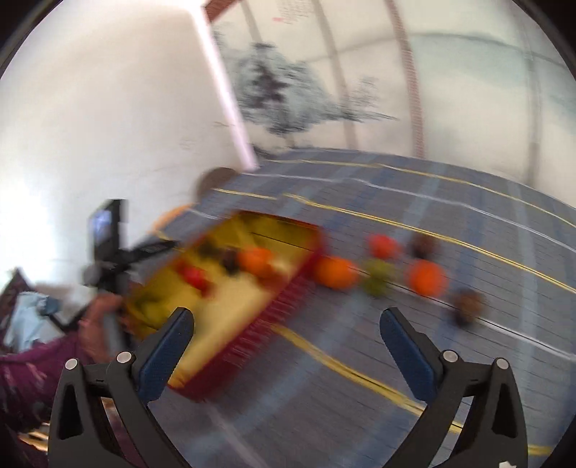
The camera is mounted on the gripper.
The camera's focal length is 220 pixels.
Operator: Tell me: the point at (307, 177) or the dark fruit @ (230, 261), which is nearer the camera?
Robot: The dark fruit @ (230, 261)
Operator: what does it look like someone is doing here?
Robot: sorting fruit-like items with a box
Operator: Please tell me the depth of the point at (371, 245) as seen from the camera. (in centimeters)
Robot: 25.5 cm
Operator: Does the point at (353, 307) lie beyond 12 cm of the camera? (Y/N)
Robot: Y
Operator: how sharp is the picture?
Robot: pretty blurry, with motion blur
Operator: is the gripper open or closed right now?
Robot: open
